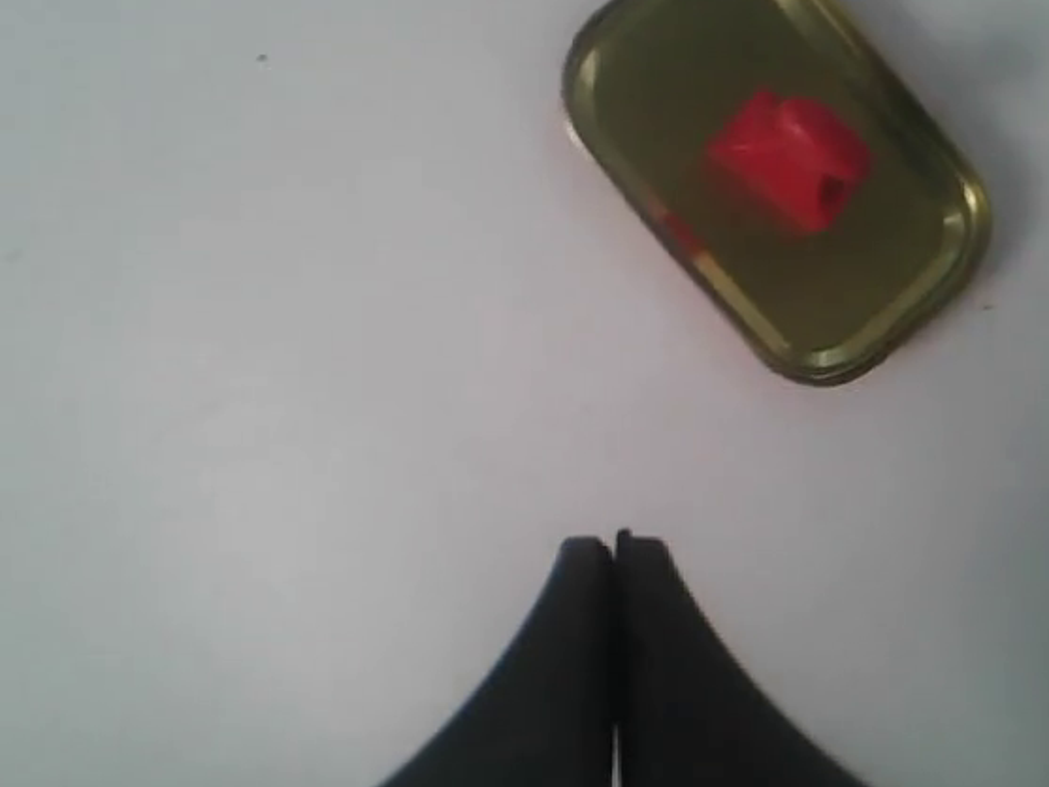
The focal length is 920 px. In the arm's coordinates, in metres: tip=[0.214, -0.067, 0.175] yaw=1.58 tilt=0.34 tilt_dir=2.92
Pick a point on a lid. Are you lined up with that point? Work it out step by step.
Lid: at (904, 279)
Spot straight below the gripper: (560, 449)
Offset right in the image ≈ 0.107 m
Offset up in the image ≈ 0.053 m
Image right, in the arm's axes = (cos(yaw), sin(yaw)) = (cos(1.58), sin(1.58)) = (-0.009, 1.000)
Image up, in the arm's axes = (-sin(yaw), cos(yaw)) = (-1.000, -0.009)
Move = offset right × image right + offset up × image up = 0.107 × (-0.009, 1.000) + 0.053 × (-1.000, -0.009) = (-0.054, 0.107) m
Target = tip + move = (0.214, -0.067) + (-0.054, 0.107) = (0.160, 0.040) m
Distance to move = √((-0.054)² + 0.107²) = 0.120 m
Lined up (within 0.02 m)? 0.120 ≥ 0.02, so no
